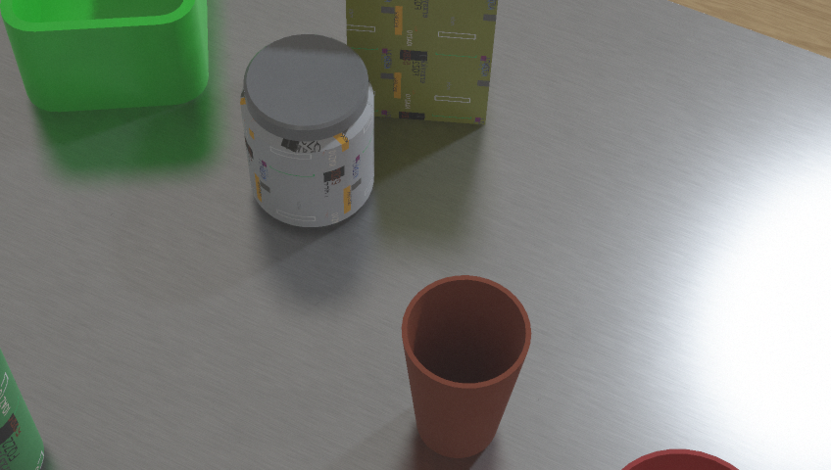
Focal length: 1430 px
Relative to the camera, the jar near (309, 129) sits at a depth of 86.6 centimeters.
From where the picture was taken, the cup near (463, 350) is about 85.7 centimeters away.
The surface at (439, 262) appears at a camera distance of 94.3 centimeters.
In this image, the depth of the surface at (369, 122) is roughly 90.1 centimeters.
